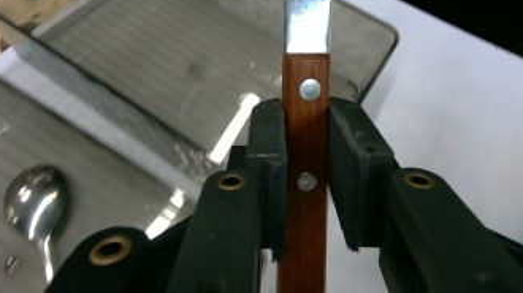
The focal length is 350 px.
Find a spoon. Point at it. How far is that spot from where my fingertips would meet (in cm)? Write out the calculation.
Where the fingertips would meet: pixel (304, 126), depth ≈ 11.4 cm
Spoon: pixel (35, 201), depth ≈ 22.5 cm
Ahead = object depth - fingertip depth = 22.5 - 11.4 = 11.1 cm
Right of the fingertips ≈ -16.8 cm
Down from the fingertips ≈ 5.8 cm
Straight-line distance = √(ahead² + right² + down²) = √(11.1² + (-16.8)² + 5.8²) = 21.0 cm
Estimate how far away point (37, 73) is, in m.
0.275
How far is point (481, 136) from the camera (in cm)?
30.1
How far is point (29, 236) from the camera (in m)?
0.218
